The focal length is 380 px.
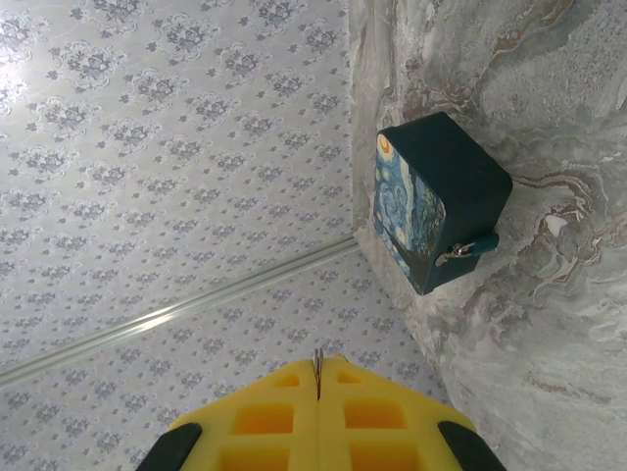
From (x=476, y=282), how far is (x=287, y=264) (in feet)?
1.847

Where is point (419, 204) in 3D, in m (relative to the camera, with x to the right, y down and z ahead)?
(0.103, -0.030, 0.378)

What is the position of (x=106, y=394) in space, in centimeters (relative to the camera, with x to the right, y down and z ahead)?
(-45.9, 35.1, 83.2)

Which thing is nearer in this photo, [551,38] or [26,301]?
[551,38]

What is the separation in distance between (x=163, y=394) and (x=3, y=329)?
34.3cm

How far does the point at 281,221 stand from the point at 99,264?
0.368 metres

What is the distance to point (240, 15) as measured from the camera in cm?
49.0

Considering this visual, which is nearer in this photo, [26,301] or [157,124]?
[157,124]

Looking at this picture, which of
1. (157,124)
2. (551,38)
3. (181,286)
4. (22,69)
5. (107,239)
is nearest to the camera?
(551,38)

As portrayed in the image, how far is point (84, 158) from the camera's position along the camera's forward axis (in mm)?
559

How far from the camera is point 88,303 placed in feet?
2.634

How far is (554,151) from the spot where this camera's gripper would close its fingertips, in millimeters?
290

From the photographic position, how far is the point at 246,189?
73.0 cm

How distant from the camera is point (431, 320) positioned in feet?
2.194

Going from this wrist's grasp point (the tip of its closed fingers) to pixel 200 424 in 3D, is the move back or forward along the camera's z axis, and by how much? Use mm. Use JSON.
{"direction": "back", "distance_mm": 29}

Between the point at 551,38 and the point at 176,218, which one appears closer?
the point at 551,38

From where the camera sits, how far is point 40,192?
572 millimetres

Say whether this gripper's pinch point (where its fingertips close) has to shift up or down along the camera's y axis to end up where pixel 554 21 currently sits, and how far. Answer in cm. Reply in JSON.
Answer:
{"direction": "up", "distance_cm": 17.9}

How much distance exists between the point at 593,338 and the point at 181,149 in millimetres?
580

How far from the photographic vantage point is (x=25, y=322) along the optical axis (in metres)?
0.774

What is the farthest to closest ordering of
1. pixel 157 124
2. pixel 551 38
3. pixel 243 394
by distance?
1. pixel 157 124
2. pixel 551 38
3. pixel 243 394

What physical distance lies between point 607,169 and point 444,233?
13.8cm

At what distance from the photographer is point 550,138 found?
29.2 cm

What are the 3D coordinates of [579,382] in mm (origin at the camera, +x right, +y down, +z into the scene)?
(252, 141, 362)

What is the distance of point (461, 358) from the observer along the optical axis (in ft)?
1.986

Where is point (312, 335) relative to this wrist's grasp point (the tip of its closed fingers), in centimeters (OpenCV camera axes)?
(-0.9, 19.6, 79.5)

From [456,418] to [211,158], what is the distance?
24.94 inches
